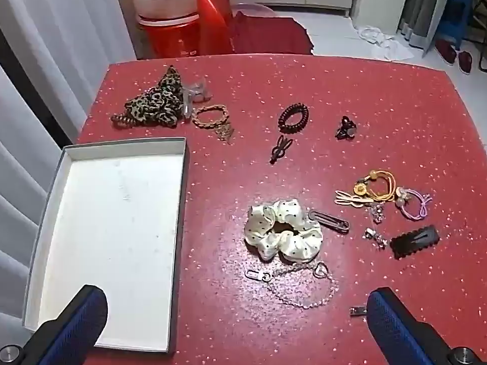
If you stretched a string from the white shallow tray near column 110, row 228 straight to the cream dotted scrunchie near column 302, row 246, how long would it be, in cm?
Roughly 26.0cm in a straight line.
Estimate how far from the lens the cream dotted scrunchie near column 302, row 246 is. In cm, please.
It's about 36.6cm away.
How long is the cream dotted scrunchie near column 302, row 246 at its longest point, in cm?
That's around 9.7cm.
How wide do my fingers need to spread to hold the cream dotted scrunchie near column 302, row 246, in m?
I'd estimate 0.066m.
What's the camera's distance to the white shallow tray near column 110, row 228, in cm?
41.1cm or so.
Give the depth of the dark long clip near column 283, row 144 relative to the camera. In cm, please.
Estimated at 46.3cm.
